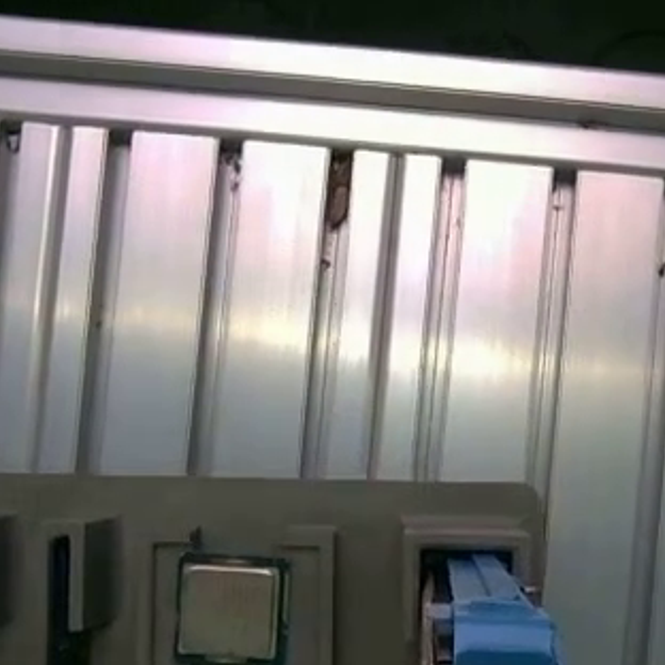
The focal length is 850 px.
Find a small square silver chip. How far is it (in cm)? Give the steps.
Position in the image: (229, 599)
Edge pixels: (180, 609), (278, 614)
Size in the image = √((278 − 180)² + (614 − 609)²) = 98 px
Actual size ≈ 3.2 cm
Depth = focal length × actual size ÷ size in the image = 850 × 3.2 ÷ 98 = 27.8 cm
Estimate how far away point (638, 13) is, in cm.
114.0
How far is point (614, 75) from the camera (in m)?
0.300
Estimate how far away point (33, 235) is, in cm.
30.1
